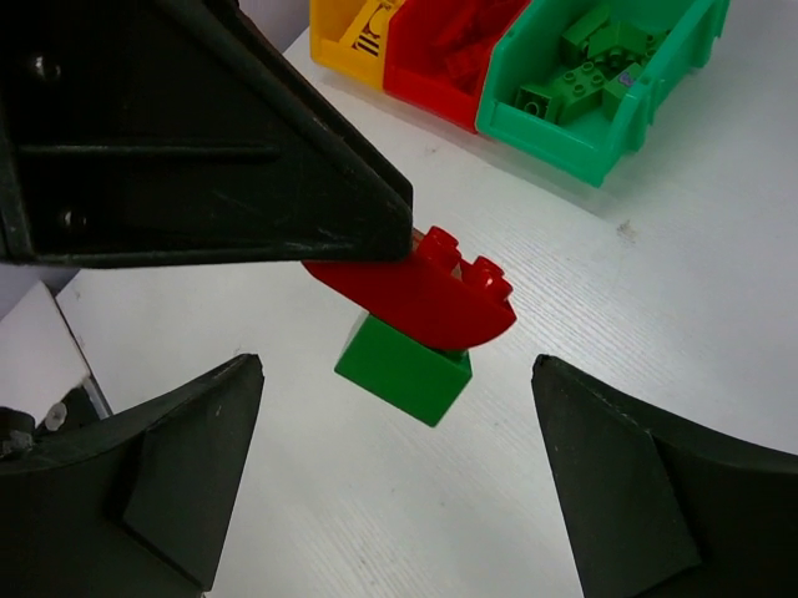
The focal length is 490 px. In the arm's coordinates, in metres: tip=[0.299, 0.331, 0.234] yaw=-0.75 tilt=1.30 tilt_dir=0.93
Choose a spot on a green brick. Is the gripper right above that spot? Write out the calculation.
Green brick: pixel (422, 380)
Going straight down, the gripper lands at: (394, 365)
Gap right in the image ≈ 0.013 m
Gap up in the image ≈ -0.010 m
Image right, in the arm's axes = (cos(yaw), sin(yaw)) = (cos(-0.75), sin(-0.75)) = (0.732, -0.682)
Image up, in the arm's axes = (-sin(yaw), cos(yaw)) = (0.682, 0.732)
Move = gap right × image right + gap up × image up = 0.013 × (0.732, -0.682) + (-0.010) × (0.682, 0.732) = (0.003, -0.016) m
Target = tip + move = (0.299, 0.331) + (0.003, -0.016) = (0.302, 0.315) m
Length of the move = √(0.003² + (-0.016)²) = 0.016 m
Lined up (within 0.02 m)? 0.016 < 0.02, so yes
